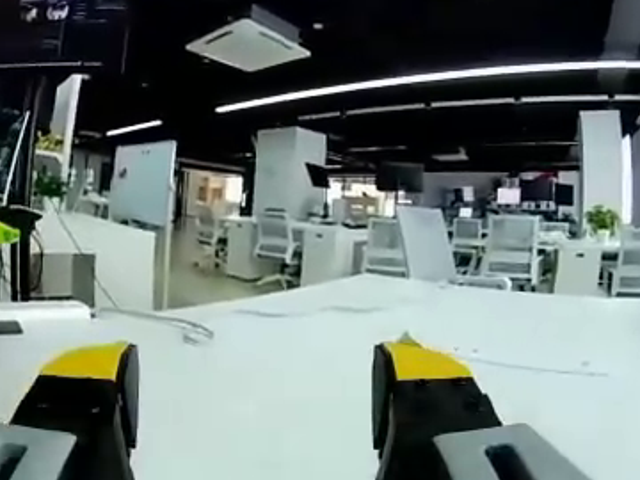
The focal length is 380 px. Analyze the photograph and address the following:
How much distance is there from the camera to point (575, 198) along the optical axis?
15.249ft

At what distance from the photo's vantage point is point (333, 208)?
5066 millimetres

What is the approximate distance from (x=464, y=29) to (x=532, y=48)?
0.892 m

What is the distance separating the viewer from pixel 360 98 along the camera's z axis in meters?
4.794

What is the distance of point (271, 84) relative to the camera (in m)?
4.475

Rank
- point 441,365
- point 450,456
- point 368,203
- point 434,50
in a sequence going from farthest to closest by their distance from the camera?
point 368,203
point 434,50
point 441,365
point 450,456

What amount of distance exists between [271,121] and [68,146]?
3001mm

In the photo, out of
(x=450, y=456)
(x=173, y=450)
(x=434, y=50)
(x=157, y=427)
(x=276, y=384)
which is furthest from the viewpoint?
(x=434, y=50)

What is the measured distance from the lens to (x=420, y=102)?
4.797 meters

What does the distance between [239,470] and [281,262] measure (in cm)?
393.1

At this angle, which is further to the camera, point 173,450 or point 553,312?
point 553,312

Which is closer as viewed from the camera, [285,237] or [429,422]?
[429,422]

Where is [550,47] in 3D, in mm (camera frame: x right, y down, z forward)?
(2574, -1859, 3058)

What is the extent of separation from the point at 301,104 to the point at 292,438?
4.930 metres

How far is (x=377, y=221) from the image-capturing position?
3747 millimetres

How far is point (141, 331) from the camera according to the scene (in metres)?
0.531

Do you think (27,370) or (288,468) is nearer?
(288,468)

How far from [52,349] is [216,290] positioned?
347.8 centimetres

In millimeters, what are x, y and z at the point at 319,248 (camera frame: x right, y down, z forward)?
(-8, 82, 3831)

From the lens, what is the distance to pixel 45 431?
0.055 meters

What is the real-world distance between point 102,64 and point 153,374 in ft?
2.368

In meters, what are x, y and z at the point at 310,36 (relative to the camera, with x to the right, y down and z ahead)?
(-0.044, -2.051, 3.411)

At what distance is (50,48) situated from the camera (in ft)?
2.109
